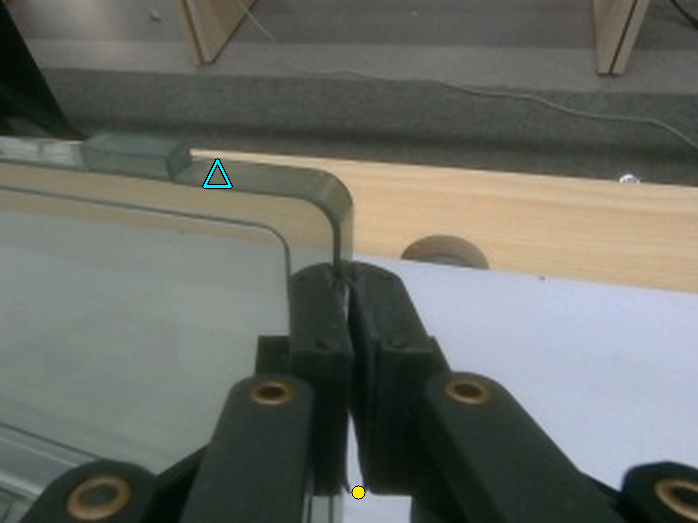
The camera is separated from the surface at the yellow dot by 21.4cm.
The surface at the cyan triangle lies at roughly 11.0cm from the camera.
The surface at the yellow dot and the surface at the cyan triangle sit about 15.6cm from each other.
